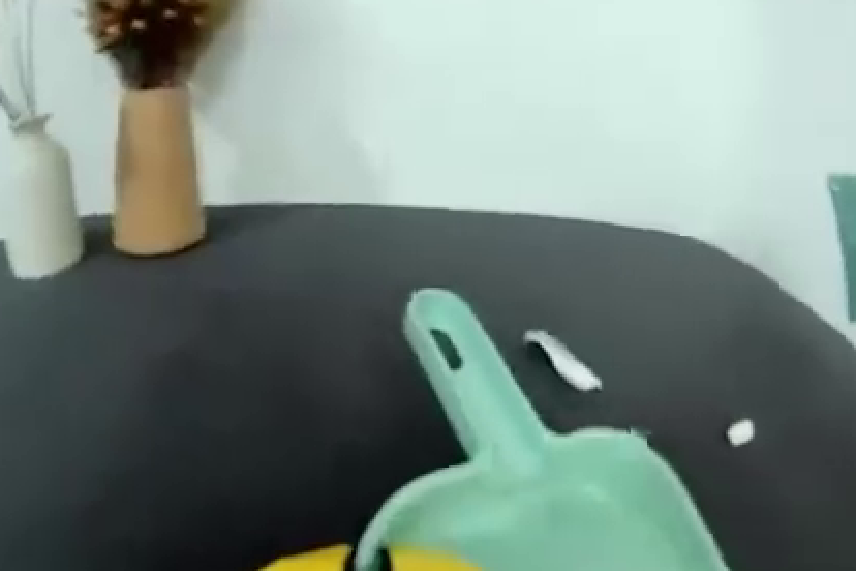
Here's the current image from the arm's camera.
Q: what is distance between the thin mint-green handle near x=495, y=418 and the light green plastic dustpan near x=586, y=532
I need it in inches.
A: Roughly 2.2 inches.
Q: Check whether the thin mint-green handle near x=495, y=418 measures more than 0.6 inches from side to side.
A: yes
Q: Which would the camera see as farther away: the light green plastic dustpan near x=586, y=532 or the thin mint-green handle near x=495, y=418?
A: It would be the thin mint-green handle.
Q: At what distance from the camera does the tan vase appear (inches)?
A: Looks like 12.1 inches.
